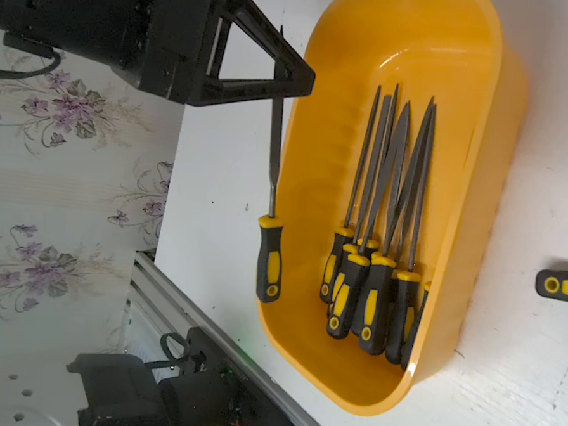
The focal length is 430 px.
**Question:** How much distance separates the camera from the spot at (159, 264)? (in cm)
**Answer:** 64.7 centimetres, roughly.

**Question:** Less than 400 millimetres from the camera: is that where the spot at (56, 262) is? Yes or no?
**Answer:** no

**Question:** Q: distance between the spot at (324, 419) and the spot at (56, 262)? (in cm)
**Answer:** Looks like 46.1 centimetres.

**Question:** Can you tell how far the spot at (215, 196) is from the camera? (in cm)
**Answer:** Looks like 54.4 centimetres.

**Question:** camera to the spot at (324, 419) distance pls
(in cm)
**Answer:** Maybe 36.6 centimetres.

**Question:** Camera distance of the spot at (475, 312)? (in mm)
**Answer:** Depth: 261 millimetres.

